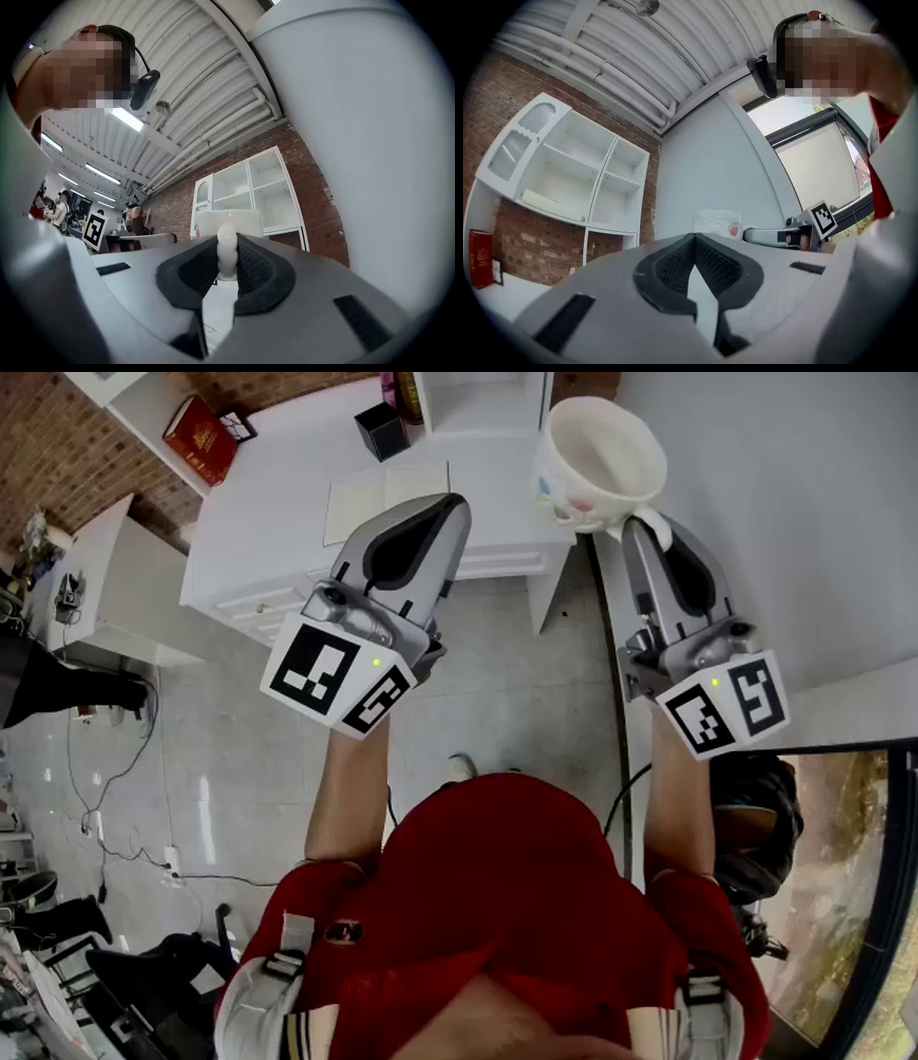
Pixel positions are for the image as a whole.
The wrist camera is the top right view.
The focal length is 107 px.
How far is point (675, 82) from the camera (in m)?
1.16
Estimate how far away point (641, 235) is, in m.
0.88
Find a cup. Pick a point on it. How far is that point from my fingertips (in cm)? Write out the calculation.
Where the fingertips would meet: at (699, 230), depth: about 11.0 cm
Cup: at (716, 222), depth: about 17.0 cm
Forward = object depth - fingertip depth = 17.0 - 11.0 = 6.0 cm
Right of the fingertips: about 3.5 cm
Down from the fingertips: about 1.6 cm
Straight-line distance = sqrt(forward^2 + right^2 + down^2) = sqrt(6.0^2 + 3.5^2 + 1.6^2) = 7.1 cm
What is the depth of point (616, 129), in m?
1.02
